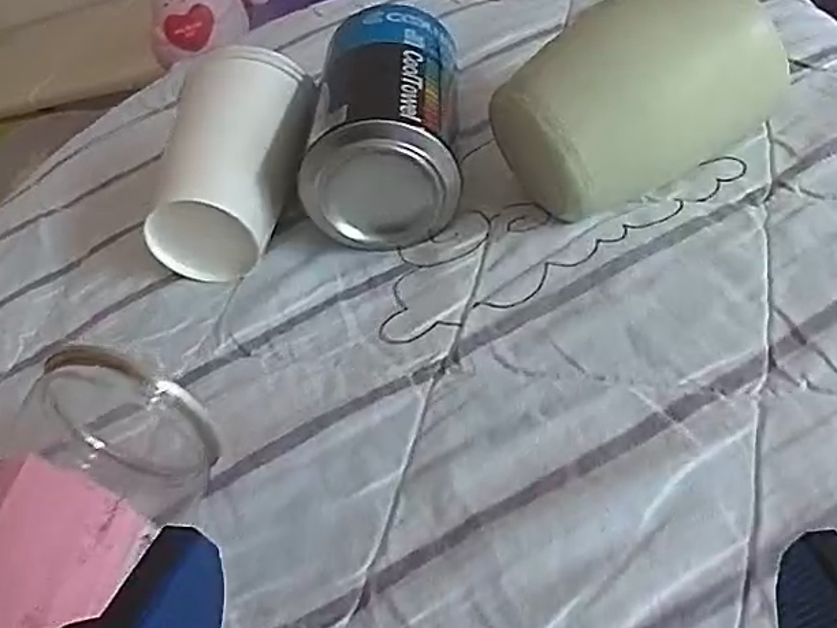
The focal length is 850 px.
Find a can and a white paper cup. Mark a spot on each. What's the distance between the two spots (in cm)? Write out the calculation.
Can: at (378, 178), depth ≈ 31.8 cm
White paper cup: at (234, 152), depth ≈ 33.6 cm
Gap in the image plane ≈ 6.6 cm
Depth gap = 33.6 - 31.8 = 1.8 cm
Straight-line distance = sqrt(gap in the image plane^2 + depth gap^2) = sqrt(6.6^2 + 1.8^2) = 6.8 cm
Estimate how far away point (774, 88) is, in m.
0.312
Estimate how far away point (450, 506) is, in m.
0.246
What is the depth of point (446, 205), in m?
0.332
